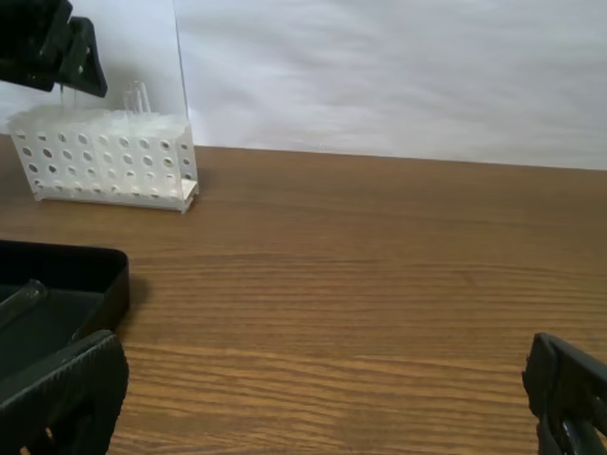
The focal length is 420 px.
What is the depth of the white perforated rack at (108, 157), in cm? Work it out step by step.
Actual size ≈ 18.7 cm
Opposite edges: (25, 171), (193, 147)
Size in the image = sqrt((193 - 25)^2 + (171 - 147)^2) = 170 px
Distance from the camera = focal length * actual size / size in the image = 420 * 18.7 / 170 = 46.2 cm
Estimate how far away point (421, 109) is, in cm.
58.3
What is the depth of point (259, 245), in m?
0.419
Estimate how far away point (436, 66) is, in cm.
55.0
